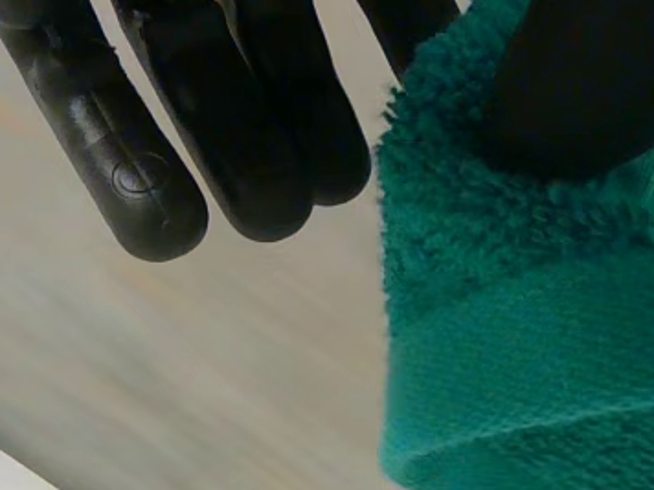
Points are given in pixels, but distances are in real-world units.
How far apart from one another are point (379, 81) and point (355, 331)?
0.199 metres

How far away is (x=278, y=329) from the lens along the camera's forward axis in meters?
0.576

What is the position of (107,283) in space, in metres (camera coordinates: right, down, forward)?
(-0.174, 0.031, 0.576)

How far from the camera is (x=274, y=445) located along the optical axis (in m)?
0.581

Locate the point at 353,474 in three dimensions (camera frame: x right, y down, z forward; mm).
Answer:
(22, 186, 581)

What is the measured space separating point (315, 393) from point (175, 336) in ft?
0.394

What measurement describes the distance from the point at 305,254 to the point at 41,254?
0.686ft

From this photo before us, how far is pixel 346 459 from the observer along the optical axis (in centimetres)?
58.1

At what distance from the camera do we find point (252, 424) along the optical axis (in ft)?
1.903

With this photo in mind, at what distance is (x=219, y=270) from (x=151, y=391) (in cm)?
11.2

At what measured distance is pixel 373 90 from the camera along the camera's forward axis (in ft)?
1.864

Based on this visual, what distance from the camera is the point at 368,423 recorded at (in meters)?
0.580

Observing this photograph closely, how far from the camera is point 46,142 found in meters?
0.571

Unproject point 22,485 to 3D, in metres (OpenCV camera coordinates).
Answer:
(-0.238, 0.189, 0.569)

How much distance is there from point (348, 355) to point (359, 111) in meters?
0.195

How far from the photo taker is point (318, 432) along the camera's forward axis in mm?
580

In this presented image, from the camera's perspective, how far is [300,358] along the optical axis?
0.577 meters

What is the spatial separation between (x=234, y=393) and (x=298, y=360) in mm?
58
